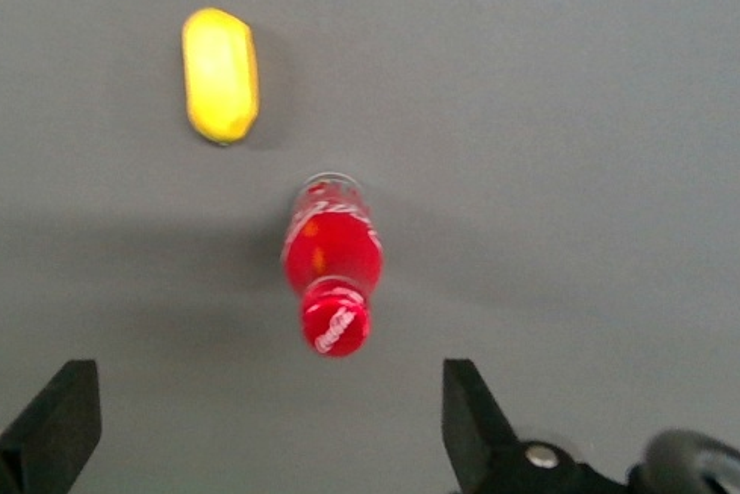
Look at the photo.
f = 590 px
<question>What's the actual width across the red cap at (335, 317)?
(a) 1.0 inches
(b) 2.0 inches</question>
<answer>a</answer>
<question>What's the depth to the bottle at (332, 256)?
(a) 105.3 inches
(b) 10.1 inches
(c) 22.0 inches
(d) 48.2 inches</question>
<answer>b</answer>
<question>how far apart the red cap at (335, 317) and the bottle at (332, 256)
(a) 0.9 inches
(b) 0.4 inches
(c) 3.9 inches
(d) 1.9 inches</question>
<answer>d</answer>
